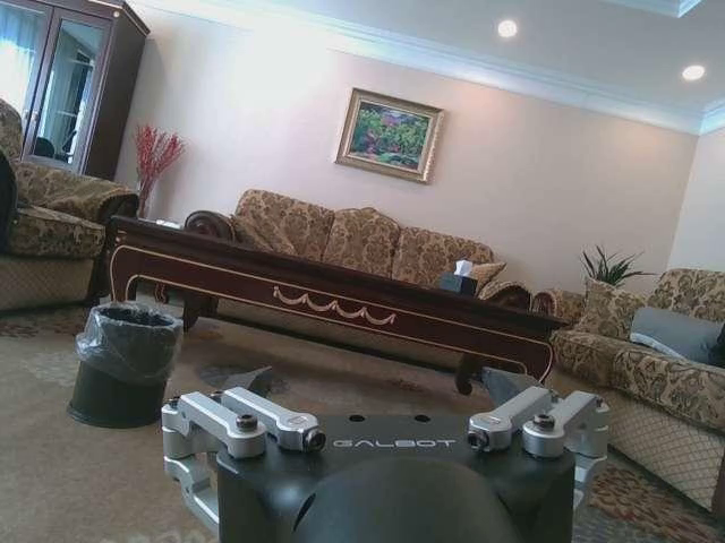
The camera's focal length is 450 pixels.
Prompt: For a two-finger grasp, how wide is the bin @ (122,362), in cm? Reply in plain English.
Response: The true width of the bin @ (122,362) is 23 cm.

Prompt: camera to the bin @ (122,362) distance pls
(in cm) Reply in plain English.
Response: From the viewpoint of this photo, the bin @ (122,362) is 108 cm away.

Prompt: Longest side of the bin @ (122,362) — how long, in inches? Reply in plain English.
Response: Taking its longest dimension, the bin @ (122,362) measures about 14 in.

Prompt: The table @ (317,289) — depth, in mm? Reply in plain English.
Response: Relative to the camera, the table @ (317,289) sits at a depth of 1631 mm.

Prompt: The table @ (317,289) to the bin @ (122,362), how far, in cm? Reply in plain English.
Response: The real-world distance between the table @ (317,289) and the bin @ (122,362) is approximately 72 cm.

